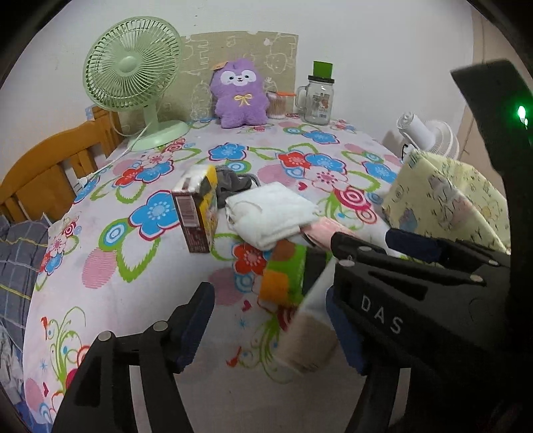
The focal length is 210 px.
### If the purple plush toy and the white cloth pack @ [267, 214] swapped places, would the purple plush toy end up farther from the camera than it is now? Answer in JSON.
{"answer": "no"}

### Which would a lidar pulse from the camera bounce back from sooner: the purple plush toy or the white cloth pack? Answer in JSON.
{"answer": "the white cloth pack"}

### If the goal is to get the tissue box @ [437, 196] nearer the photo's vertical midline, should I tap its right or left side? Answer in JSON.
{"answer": "right"}

